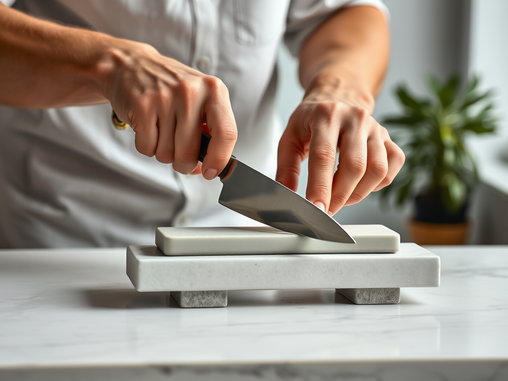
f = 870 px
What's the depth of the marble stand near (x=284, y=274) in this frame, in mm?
689
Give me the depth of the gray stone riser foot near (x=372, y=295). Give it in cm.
70.6
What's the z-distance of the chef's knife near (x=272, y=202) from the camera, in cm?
72.4
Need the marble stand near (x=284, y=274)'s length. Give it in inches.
9.7
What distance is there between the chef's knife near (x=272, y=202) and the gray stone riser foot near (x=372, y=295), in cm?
11.2
